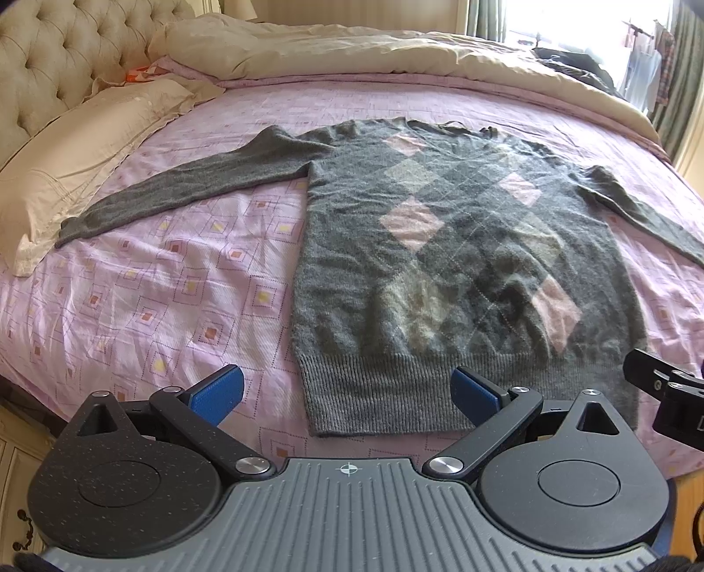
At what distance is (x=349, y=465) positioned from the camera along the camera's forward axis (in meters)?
0.06

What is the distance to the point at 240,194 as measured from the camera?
36.4cm

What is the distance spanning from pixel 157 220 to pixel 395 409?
343mm

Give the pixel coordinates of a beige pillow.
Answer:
[74,163]

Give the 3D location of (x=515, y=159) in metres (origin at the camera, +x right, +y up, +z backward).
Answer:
(0.253, 0.202, -0.416)

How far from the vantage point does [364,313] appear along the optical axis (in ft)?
0.84

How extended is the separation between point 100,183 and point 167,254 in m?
0.34

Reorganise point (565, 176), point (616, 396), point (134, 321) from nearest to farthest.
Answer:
point (616, 396), point (134, 321), point (565, 176)

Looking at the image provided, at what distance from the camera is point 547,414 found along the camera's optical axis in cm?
8.3

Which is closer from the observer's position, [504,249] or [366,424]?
[366,424]

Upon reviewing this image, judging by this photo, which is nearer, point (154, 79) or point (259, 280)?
point (259, 280)

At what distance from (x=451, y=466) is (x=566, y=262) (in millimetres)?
308

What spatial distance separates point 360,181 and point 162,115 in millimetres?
601

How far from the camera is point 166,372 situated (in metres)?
0.23

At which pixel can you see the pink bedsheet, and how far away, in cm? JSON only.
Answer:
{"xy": [154, 285], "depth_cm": 27.8}

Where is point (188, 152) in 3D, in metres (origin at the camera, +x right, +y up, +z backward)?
(-0.266, 0.236, -0.463)

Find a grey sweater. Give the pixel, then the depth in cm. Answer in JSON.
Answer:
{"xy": [440, 245], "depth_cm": 29.5}

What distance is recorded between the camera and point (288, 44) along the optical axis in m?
0.74

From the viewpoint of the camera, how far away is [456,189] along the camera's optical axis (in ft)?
1.16

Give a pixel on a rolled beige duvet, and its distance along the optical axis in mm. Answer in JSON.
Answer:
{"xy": [375, 53], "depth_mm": 667}

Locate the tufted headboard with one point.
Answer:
(48, 57)

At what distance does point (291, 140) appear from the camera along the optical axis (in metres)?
0.41
